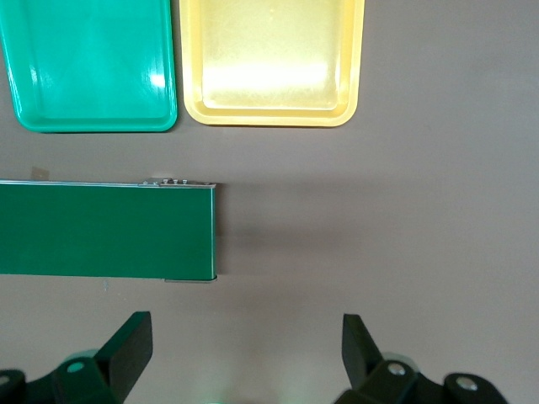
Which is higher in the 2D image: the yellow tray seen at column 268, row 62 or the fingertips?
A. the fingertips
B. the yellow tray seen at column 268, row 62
B
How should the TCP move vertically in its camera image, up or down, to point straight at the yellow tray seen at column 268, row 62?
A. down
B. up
B
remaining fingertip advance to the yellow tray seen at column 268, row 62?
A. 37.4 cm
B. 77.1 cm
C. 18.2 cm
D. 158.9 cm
A
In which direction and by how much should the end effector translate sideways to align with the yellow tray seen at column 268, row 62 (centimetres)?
right by 0.9 cm
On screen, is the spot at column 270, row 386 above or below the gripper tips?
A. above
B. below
B
